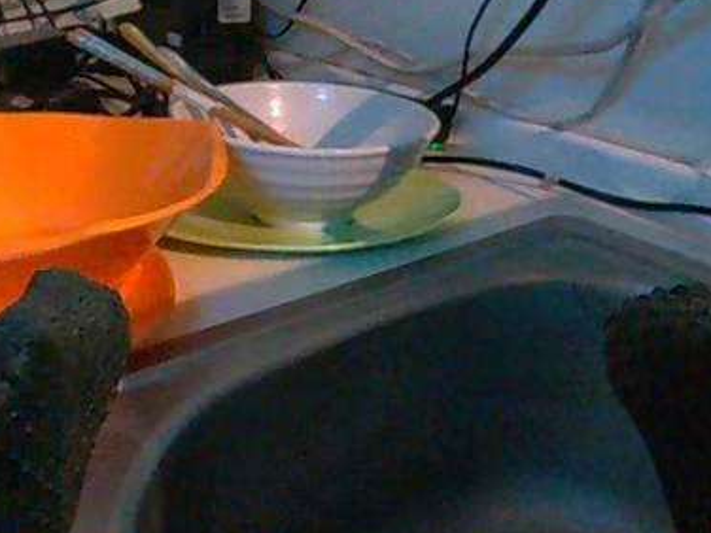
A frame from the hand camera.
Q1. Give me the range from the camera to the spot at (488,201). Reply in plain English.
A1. Maybe 527mm.

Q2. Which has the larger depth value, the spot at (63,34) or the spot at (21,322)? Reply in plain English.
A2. Looks like the spot at (63,34).

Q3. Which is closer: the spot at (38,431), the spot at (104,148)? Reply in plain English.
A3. It's the spot at (38,431).

